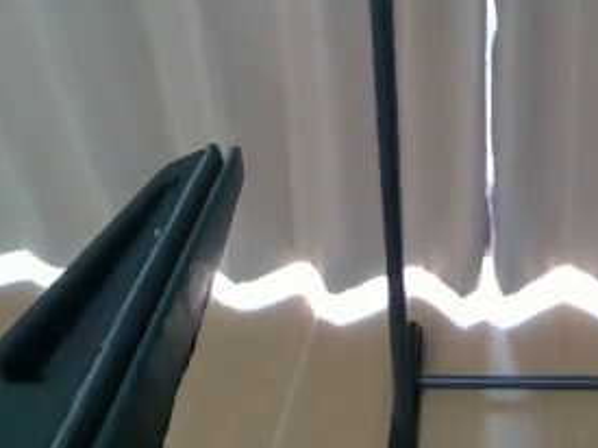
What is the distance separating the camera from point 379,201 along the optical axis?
43.27 inches

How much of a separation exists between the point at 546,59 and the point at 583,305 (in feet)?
1.352

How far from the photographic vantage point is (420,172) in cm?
107.5

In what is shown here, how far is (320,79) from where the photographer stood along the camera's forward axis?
1.007m

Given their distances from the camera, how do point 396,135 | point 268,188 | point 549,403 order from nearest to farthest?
point 396,135 → point 549,403 → point 268,188

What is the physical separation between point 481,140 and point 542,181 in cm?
11.5

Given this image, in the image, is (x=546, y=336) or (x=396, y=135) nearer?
(x=396, y=135)

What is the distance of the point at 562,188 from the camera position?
1.011 meters

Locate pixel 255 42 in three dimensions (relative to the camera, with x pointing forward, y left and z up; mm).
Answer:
(1014, 57, 256)

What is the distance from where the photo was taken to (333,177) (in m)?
1.090

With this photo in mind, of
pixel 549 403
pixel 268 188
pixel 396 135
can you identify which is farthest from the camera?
pixel 268 188

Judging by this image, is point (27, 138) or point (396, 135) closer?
point (396, 135)

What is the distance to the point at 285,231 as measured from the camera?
1.196m

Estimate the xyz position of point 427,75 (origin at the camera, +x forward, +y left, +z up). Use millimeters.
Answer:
(986, -183, 213)

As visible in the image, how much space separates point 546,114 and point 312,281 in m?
0.486

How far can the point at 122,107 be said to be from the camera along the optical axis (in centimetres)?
114.5

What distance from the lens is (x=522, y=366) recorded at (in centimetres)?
100.1

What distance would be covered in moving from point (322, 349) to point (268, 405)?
119 mm

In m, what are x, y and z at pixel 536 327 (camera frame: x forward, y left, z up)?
(1.055, -0.367, -0.162)

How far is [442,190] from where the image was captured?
1070 millimetres

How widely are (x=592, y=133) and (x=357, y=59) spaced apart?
35.1cm

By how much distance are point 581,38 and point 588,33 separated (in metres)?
0.011
